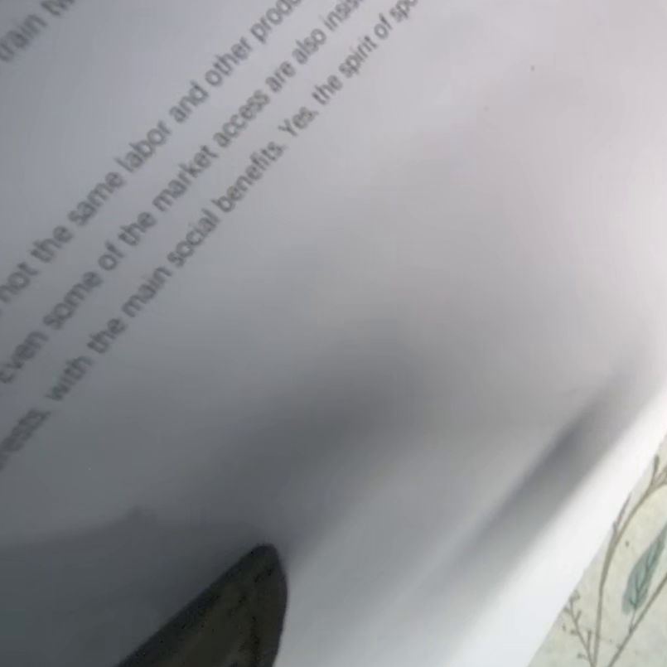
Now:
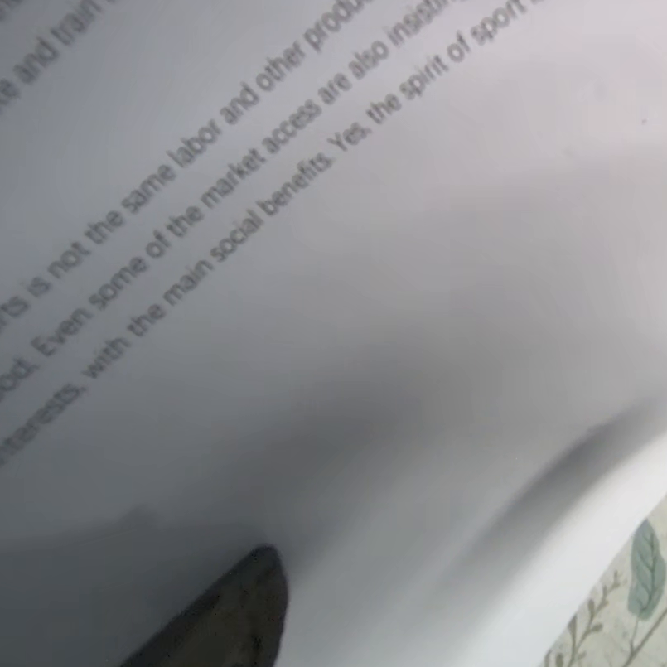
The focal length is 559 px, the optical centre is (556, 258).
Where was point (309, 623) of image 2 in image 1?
moved
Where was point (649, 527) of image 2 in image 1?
out of view
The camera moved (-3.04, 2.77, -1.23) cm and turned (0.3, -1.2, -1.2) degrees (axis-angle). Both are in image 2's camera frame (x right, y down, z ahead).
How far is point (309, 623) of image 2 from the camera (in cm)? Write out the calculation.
Match in image 1: it moved, so can't triangulate
Estimated depth ≈ 9.9 cm
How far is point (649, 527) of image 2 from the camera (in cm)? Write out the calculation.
Match in image 1: out of view, so can't triangulate
Estimated depth ≈ 13.3 cm
